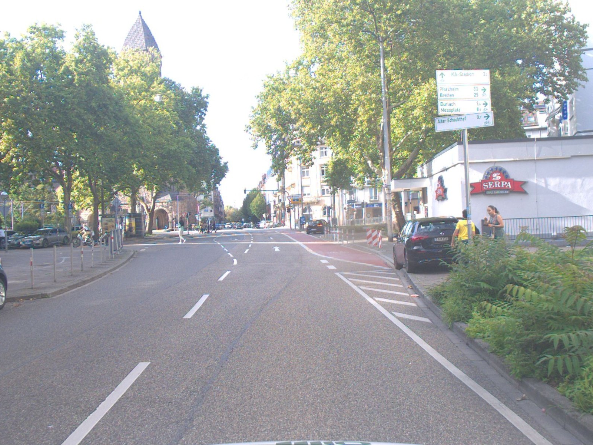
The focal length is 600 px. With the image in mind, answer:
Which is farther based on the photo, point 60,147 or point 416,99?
point 60,147

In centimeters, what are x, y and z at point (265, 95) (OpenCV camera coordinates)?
(-210, -836, 4124)

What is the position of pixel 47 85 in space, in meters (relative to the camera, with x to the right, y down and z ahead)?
(-19.40, -10.13, 46.37)

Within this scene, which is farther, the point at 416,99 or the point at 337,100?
the point at 337,100

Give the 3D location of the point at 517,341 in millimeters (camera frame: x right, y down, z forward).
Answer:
(2114, 1082, 5748)

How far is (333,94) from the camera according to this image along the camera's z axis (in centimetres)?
3408

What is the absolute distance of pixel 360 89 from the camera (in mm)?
32982

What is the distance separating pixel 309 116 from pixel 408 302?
992 inches

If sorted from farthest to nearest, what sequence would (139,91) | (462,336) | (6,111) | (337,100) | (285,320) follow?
(139,91) > (6,111) > (337,100) > (285,320) > (462,336)

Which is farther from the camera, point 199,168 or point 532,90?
point 199,168

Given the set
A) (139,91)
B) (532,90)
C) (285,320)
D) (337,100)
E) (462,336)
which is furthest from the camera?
(139,91)

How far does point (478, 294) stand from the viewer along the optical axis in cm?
865

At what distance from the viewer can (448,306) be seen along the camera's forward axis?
28.0 ft

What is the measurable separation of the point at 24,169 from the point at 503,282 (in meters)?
50.6

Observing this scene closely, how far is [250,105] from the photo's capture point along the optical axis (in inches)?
1722

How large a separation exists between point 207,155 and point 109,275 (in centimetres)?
5517

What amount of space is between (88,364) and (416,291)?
26.0 ft

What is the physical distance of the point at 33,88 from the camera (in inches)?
1680

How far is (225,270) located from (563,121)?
3904 centimetres

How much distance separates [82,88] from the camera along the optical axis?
49.5m

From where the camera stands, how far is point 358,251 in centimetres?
2780

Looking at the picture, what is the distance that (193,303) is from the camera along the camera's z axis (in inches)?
441

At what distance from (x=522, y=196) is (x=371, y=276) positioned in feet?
43.9
